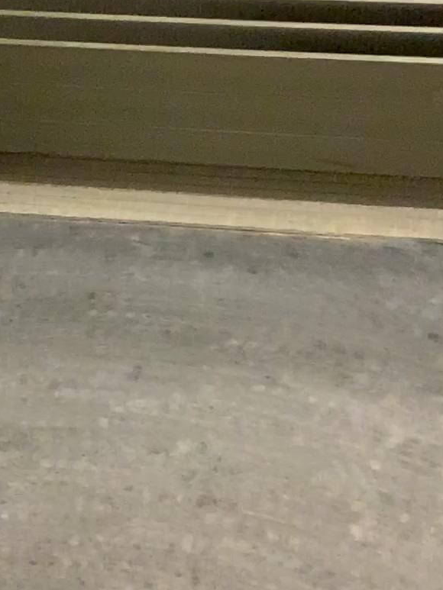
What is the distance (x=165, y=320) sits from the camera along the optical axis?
1.67 m

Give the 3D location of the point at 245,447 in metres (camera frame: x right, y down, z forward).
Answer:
(0.03, 0.19, 1.55)

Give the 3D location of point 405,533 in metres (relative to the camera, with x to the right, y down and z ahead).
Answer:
(0.21, 0.28, 1.48)

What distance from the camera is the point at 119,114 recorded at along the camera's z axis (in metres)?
1.68

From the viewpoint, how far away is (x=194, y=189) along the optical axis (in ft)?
6.02

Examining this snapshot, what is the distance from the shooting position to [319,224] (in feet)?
5.86

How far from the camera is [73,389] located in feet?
5.23

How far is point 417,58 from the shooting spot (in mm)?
1611

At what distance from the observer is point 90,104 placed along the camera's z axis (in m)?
1.67

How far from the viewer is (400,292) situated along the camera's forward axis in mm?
1710

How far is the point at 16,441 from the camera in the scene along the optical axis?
1.54 m
